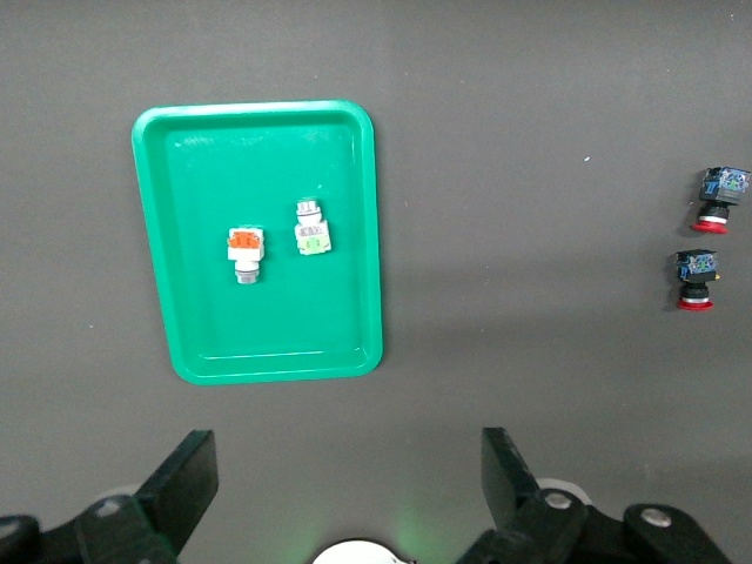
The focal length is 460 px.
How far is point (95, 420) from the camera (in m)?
0.610
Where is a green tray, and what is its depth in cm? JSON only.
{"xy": [223, 167], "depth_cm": 53.0}
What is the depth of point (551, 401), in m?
0.639
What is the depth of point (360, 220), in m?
0.541
